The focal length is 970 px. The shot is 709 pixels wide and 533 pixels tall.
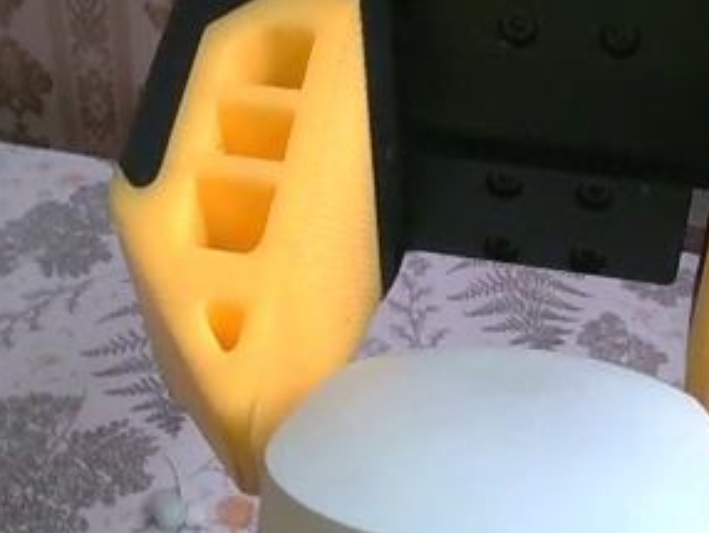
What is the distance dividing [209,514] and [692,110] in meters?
0.396

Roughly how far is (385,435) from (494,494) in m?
0.013

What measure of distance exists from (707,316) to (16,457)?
0.474m

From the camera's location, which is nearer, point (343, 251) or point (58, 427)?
point (343, 251)

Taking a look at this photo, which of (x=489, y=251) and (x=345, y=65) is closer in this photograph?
(x=345, y=65)

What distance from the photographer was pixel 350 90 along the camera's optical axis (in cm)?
13.1

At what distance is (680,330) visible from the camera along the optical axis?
629 millimetres

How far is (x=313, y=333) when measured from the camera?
12.4 centimetres

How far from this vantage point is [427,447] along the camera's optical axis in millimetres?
81

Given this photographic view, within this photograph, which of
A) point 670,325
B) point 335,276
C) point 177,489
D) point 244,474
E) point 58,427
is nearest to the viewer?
point 244,474

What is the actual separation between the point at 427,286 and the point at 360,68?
52.5 centimetres

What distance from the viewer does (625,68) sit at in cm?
14.6

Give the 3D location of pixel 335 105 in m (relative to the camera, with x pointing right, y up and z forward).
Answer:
(-0.002, 0.021, 0.125)

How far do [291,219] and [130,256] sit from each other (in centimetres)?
2.0

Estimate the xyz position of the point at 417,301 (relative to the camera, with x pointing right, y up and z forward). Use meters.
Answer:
(0.043, -0.023, 0.642)

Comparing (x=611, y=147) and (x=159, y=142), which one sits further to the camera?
(x=611, y=147)

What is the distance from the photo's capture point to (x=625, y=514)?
71 mm

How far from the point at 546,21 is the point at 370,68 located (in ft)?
0.095

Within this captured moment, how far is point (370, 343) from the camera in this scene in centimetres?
60.6

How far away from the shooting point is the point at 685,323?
63.4cm

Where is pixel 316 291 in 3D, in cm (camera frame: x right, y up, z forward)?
(-0.5, -0.3, 12.4)

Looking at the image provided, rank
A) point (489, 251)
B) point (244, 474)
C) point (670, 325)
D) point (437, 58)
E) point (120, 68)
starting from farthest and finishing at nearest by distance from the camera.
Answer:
point (120, 68) > point (670, 325) > point (489, 251) > point (437, 58) > point (244, 474)

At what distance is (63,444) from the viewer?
52.9 centimetres
